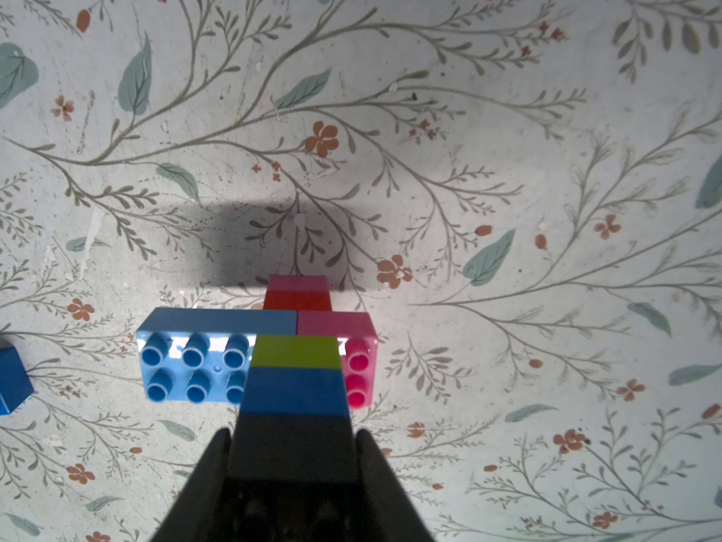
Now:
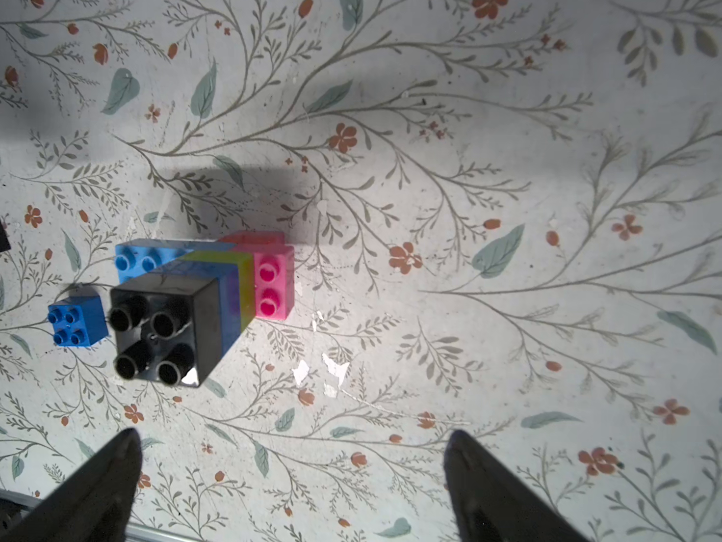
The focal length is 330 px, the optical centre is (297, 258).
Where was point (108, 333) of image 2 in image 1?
[33, 390]
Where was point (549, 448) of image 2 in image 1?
[528, 437]
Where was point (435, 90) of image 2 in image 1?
[426, 82]
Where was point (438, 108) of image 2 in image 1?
[430, 104]
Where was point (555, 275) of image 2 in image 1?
[542, 278]
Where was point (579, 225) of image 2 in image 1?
[565, 227]
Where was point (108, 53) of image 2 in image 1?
out of view
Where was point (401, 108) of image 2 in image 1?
[389, 103]
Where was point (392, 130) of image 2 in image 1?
[379, 130]
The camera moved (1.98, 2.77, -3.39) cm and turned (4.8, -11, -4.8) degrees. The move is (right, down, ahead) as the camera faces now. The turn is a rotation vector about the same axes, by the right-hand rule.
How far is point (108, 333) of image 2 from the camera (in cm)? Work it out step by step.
In image 1: (33, 390)
Lens distortion: small, but non-square pixels can throw off triangulation
Depth ≈ 26.6 cm
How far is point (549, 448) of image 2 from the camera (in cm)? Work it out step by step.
In image 1: (528, 437)
Lens distortion: small, but non-square pixels can throw off triangulation
Depth ≈ 20.5 cm
